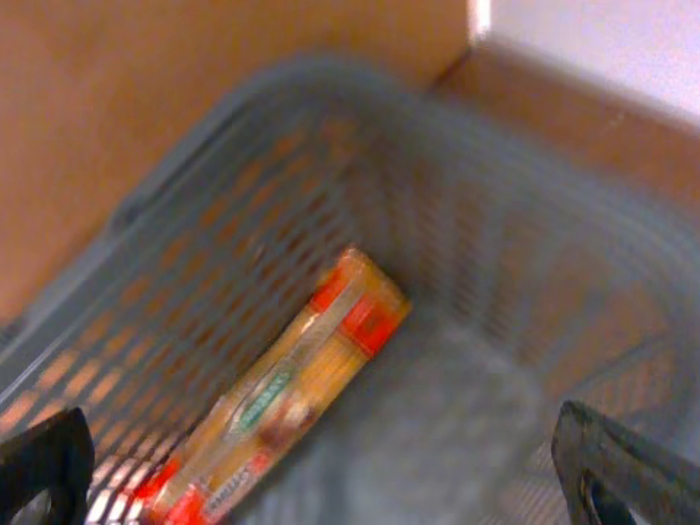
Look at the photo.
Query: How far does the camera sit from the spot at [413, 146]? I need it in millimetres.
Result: approx. 288mm
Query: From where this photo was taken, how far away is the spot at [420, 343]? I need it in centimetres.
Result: approx. 46cm
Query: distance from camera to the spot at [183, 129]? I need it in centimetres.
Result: approx. 40cm
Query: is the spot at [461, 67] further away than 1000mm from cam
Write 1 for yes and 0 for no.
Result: 0
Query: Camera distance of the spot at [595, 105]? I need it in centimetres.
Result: approx. 58cm
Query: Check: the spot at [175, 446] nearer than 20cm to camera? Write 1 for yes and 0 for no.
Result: 0
